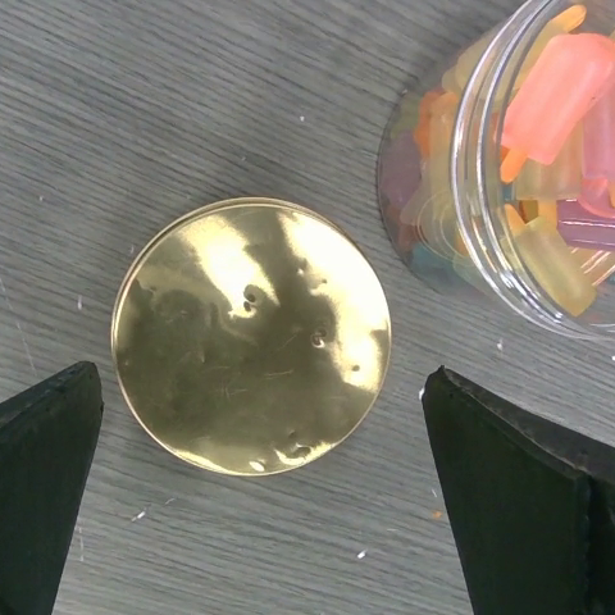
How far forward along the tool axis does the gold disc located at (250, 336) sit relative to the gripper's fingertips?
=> 1.7cm
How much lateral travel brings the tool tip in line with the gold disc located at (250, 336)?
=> 0.3cm to the left
